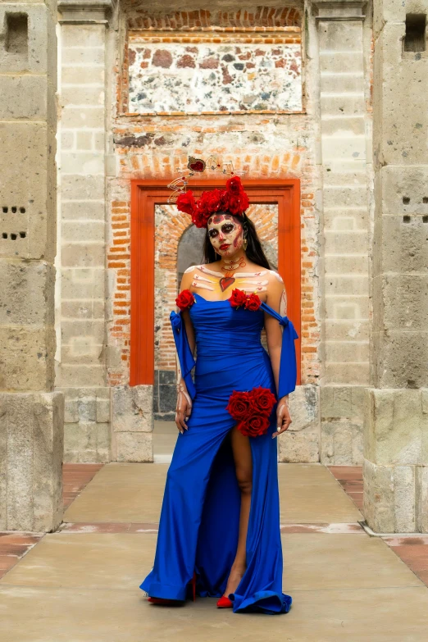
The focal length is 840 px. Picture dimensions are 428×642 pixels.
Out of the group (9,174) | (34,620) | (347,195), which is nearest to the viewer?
(34,620)

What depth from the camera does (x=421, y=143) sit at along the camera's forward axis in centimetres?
596

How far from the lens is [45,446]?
5840 millimetres

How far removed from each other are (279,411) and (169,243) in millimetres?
9909

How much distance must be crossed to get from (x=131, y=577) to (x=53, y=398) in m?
1.59

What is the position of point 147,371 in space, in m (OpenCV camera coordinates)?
(-0.76, 0.58, 9.48)

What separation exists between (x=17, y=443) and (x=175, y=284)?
9.06 metres

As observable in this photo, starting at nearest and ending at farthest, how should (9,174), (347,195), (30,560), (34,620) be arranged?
1. (34,620)
2. (30,560)
3. (9,174)
4. (347,195)

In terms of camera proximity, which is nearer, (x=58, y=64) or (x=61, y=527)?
(x=61, y=527)

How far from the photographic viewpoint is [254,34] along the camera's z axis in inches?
380

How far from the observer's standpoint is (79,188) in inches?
371

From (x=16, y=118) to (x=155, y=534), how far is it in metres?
3.13

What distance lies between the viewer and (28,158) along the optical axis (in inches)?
236

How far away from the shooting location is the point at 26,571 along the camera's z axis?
4.83m

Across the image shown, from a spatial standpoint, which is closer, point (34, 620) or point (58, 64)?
point (34, 620)

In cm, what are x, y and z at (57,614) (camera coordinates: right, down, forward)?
(-75, 141, 402)

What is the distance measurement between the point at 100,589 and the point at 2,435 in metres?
1.76

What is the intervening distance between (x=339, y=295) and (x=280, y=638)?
5.93m

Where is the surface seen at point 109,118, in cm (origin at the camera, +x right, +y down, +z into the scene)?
(-119, -231, 954)

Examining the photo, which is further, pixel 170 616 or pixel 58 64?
pixel 58 64

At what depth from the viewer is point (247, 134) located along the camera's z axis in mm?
9492

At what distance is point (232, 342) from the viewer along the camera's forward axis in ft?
14.0

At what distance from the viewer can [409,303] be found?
590cm
